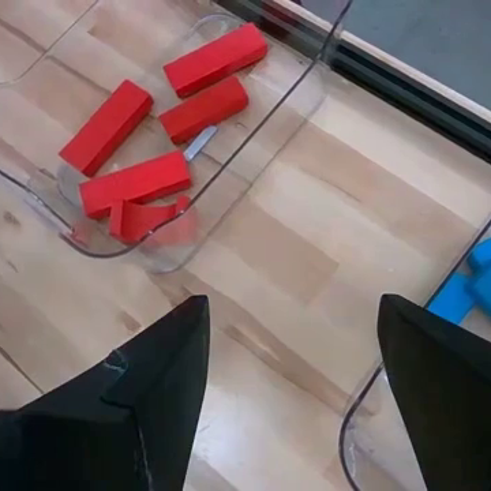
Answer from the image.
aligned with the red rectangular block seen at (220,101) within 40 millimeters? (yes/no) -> No.
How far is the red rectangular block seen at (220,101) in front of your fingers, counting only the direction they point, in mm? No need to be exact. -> About 296 millimeters.
